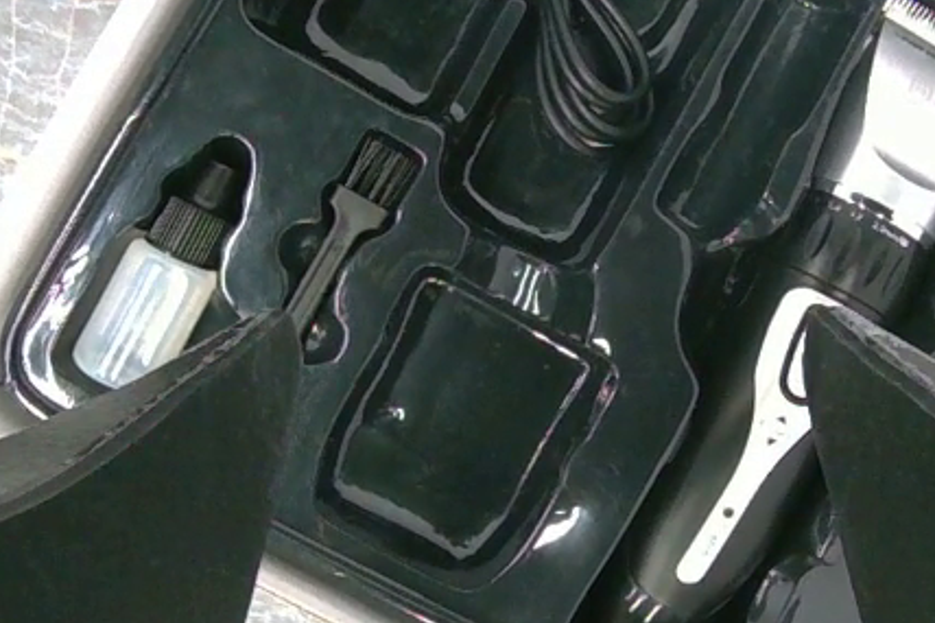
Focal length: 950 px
Which of left or right would make the claim 'the silver-and-black hair clipper isn't on the gripper's ___' the truth, judging by the camera view? Answer: left
To blur out the silver-and-black hair clipper for privacy, which half of the image should I blur, right or left? Answer: right
